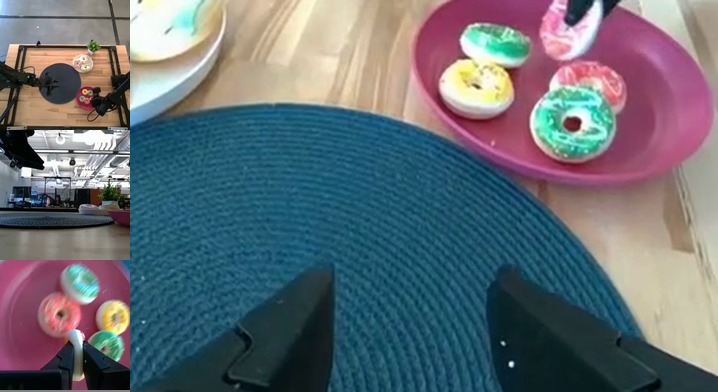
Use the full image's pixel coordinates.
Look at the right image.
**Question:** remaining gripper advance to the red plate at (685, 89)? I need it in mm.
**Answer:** 258 mm.

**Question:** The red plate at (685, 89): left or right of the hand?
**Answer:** Right.

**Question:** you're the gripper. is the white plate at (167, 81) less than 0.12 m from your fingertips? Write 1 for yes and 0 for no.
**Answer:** 0

